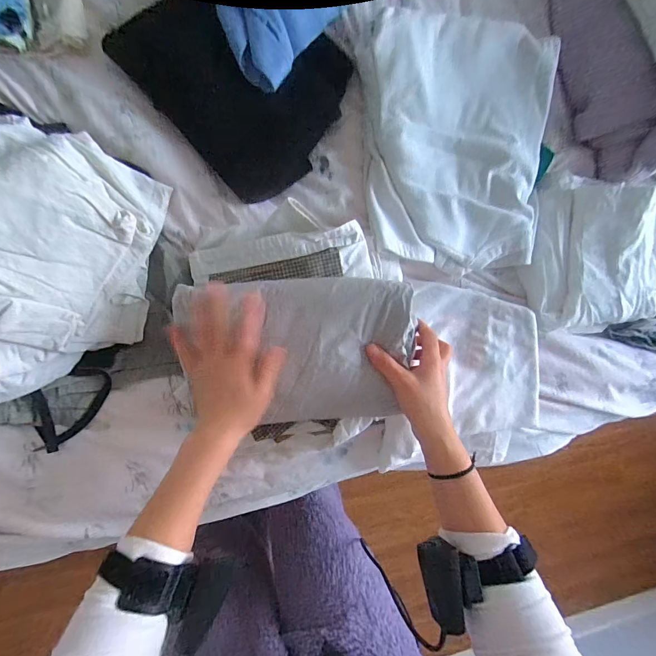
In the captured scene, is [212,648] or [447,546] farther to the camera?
[212,648]

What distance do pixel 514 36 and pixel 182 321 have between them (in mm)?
552

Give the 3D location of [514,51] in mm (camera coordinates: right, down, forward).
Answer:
(243, -360, 466)

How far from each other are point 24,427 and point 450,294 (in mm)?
556

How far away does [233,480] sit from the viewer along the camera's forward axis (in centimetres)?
45.9

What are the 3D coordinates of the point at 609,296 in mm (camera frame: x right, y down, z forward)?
(410, -47, 521)

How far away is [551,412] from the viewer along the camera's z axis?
20.94 inches

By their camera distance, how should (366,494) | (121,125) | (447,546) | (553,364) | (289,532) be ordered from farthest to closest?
(366,494), (289,532), (553,364), (121,125), (447,546)

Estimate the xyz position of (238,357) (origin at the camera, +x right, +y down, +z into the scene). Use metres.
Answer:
(-0.095, 0.032, 0.382)

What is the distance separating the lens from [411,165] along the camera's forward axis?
1.525 feet

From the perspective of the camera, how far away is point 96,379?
0.434 m

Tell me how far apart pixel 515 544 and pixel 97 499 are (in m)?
0.454

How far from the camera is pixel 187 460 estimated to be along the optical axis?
0.347 metres

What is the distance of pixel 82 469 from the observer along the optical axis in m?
0.418

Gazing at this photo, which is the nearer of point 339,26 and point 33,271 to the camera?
point 33,271

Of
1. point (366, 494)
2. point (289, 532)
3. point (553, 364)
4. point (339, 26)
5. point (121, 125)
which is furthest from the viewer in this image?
point (366, 494)

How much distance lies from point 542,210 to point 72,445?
688 mm

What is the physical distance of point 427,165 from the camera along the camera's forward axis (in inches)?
18.66

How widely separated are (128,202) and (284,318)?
22.9cm

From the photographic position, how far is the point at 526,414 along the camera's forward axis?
1.631 ft

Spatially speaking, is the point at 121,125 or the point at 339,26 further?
the point at 339,26

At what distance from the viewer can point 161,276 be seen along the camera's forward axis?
0.453 m

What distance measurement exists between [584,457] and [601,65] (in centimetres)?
154.0
